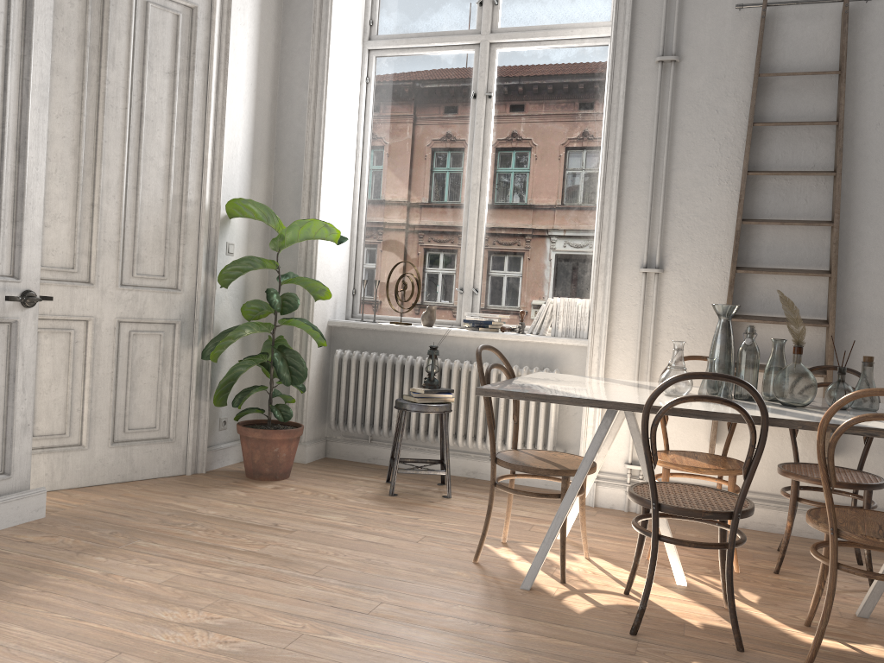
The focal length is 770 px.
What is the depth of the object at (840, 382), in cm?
297.4
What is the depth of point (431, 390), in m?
4.48
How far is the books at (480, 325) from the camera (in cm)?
495.0
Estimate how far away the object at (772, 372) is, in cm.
312.8
